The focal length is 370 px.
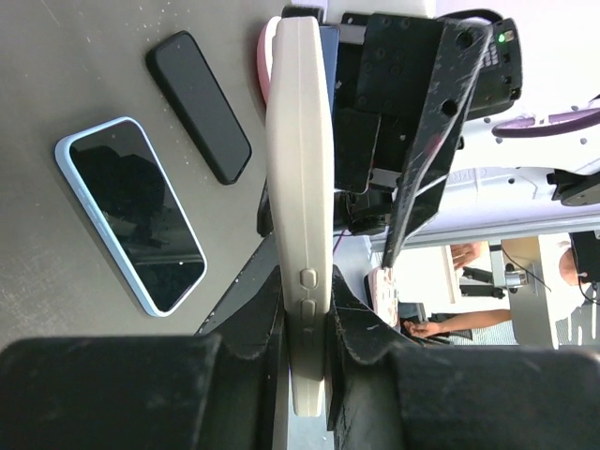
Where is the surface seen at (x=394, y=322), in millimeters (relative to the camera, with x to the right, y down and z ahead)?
(214, 230, 873)

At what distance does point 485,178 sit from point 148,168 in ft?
1.31

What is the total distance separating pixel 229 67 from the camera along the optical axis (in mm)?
447

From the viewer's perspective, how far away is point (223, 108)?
15.93 inches

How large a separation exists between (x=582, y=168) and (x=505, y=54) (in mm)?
209

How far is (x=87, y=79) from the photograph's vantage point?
267 millimetres

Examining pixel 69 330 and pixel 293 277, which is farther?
pixel 69 330

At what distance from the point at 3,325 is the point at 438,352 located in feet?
0.81

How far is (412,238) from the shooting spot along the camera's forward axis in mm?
914

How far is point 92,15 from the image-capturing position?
0.911ft

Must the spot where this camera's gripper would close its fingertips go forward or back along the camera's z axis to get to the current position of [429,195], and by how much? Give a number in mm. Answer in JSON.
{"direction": "forward", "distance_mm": 62}

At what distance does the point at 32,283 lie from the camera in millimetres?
216

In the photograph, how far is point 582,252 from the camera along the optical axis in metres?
0.89

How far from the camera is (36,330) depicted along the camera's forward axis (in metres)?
0.21

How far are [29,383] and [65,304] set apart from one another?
9.46 inches

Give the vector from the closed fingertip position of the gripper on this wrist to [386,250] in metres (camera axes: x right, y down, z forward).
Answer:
(0.034, -0.008, 0.009)

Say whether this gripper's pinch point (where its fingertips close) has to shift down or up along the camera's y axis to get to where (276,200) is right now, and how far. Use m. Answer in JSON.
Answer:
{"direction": "up", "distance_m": 0.024}

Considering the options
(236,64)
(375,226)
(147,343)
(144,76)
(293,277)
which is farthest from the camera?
(375,226)

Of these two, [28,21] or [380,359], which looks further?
[28,21]

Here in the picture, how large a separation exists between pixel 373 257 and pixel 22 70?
833mm

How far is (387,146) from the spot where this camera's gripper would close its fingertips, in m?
0.12

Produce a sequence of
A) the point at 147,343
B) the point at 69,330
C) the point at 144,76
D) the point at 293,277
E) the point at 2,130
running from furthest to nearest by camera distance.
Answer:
the point at 144,76
the point at 69,330
the point at 2,130
the point at 293,277
the point at 147,343

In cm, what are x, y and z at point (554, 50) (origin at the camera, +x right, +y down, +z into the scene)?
(41.6, -29.3, 60.4)

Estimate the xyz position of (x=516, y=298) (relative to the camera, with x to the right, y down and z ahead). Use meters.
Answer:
(0.614, 0.212, 1.055)

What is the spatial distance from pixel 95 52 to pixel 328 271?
0.965 ft

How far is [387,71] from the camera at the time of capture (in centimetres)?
19.9

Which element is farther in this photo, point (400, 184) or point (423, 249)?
point (423, 249)
